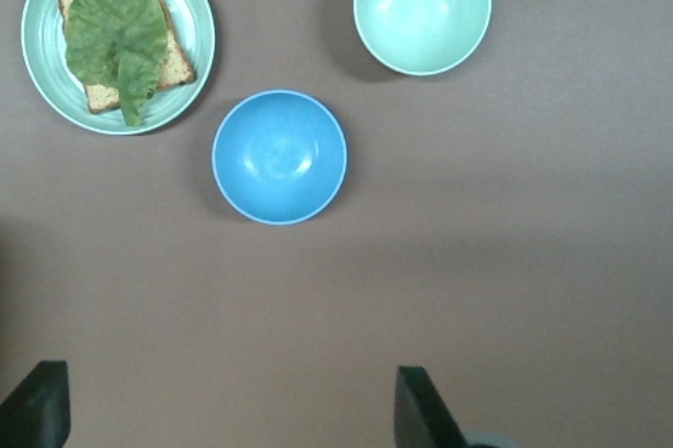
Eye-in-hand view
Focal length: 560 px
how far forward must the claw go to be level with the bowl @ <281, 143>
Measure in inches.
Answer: 17.3
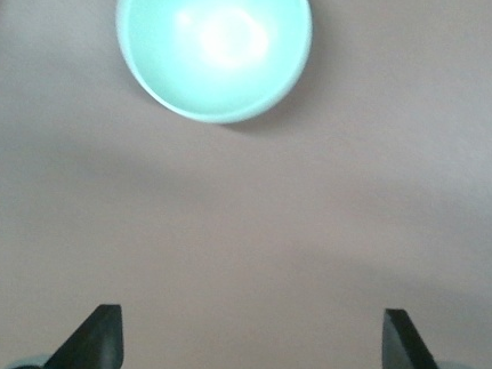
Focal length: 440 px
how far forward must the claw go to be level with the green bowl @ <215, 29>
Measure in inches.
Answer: 8.2
